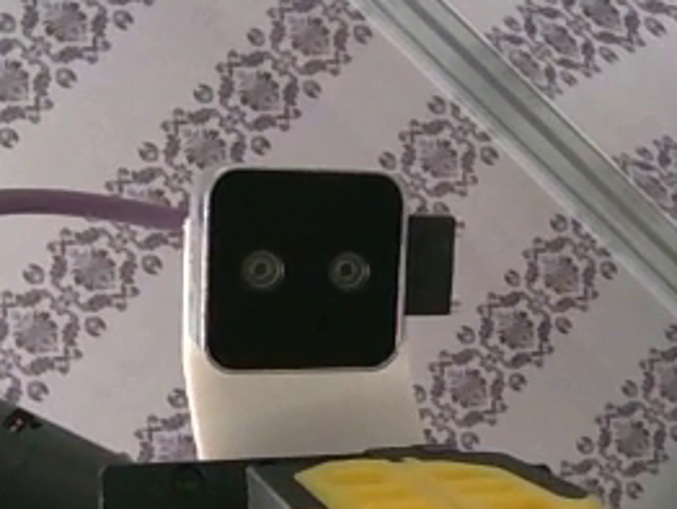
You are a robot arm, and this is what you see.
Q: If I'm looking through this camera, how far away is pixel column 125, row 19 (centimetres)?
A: 75.2 centimetres.
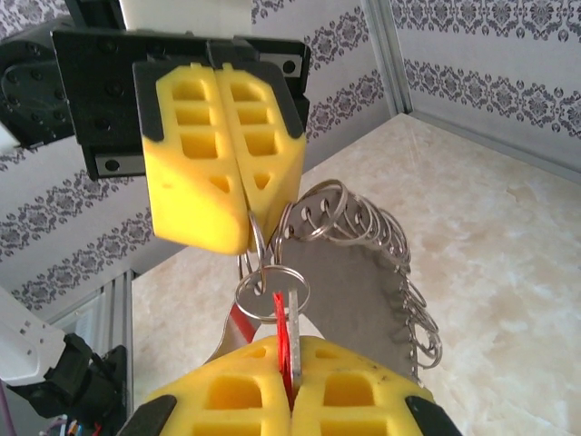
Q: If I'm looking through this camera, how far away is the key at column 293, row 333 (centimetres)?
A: 7.5 centimetres.
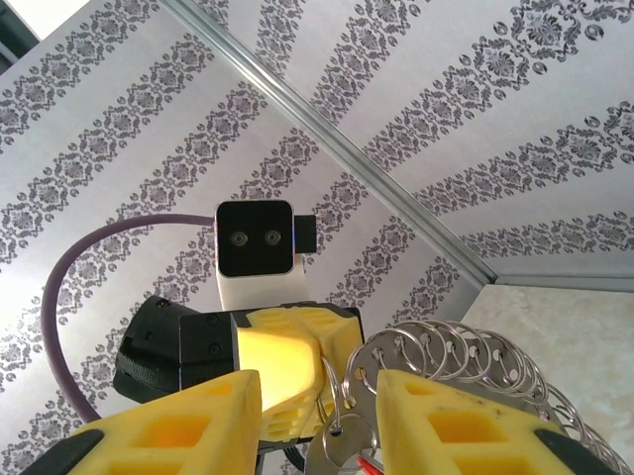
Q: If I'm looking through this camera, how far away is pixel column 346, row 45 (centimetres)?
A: 54.9 centimetres.
